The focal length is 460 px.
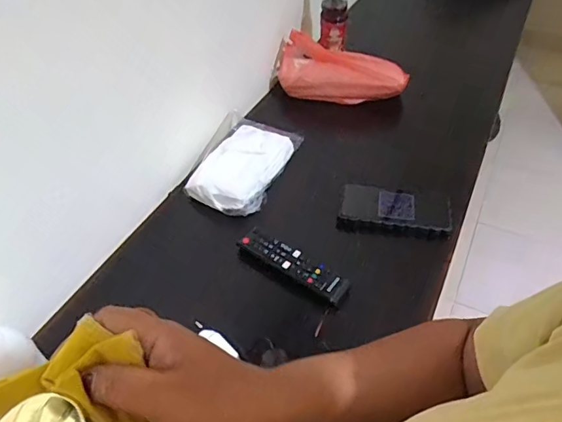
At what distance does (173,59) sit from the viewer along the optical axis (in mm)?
925

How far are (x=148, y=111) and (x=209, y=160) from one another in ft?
1.102

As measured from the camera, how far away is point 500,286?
69.78 inches

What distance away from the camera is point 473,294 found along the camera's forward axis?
1.802 meters

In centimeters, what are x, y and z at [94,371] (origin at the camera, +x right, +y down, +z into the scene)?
(-10.3, 8.9, 26.1)

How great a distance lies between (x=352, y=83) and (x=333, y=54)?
6.9 cm

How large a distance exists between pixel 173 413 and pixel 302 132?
81.9 centimetres

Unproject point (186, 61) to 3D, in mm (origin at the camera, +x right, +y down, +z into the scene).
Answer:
(-188, -298, 929)

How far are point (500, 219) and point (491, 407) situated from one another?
5.625ft

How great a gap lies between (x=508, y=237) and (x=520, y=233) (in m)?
0.051

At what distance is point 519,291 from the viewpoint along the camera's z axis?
1763 millimetres

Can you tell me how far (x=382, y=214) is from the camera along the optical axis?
2.269ft

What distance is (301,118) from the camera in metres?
0.990

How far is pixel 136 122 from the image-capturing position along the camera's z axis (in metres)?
1.035

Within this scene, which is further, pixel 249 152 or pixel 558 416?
pixel 249 152

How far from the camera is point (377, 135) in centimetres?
103.4

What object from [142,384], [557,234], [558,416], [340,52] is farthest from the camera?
[557,234]

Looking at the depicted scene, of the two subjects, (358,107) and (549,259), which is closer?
(358,107)

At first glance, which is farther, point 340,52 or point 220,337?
point 340,52

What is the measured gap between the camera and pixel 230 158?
2.493 feet

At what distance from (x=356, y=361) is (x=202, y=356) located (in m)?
0.113

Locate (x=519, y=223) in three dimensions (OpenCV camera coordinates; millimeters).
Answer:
(935, 49, 1741)

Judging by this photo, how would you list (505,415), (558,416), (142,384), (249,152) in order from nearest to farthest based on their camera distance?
(558,416), (505,415), (142,384), (249,152)
